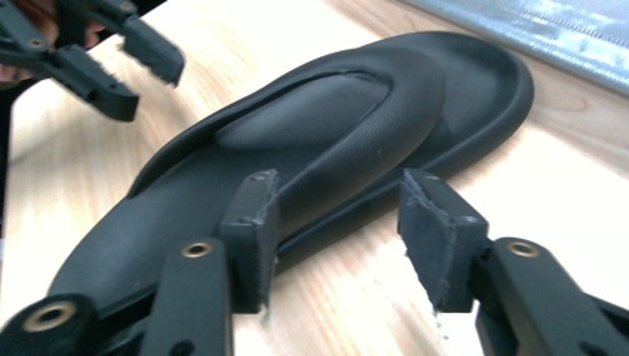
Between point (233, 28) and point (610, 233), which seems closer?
point (610, 233)

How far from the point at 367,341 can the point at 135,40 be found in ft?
0.69

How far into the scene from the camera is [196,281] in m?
0.06

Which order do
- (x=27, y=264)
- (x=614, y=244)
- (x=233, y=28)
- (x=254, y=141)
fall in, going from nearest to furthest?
(x=614, y=244) < (x=254, y=141) < (x=27, y=264) < (x=233, y=28)

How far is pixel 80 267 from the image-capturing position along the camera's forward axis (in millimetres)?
172

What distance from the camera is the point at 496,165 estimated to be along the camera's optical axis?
0.16 meters

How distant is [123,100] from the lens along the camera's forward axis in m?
0.16

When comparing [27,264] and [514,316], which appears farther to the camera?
[27,264]

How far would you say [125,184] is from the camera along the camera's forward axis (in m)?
0.24

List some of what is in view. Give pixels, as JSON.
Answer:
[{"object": "flip-flop", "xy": [327, 140]}]

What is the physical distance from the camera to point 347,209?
14.6cm

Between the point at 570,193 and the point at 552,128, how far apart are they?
0.125ft

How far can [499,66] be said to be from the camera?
17.4 centimetres

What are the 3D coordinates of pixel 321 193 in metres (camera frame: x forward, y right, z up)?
(0.113, 0.003, -0.005)

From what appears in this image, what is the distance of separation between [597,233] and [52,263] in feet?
1.01

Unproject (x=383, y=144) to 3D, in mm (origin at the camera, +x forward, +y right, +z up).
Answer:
(127, 28, 13)

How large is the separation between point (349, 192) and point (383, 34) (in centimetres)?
16.2

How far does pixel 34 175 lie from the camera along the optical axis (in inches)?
10.98
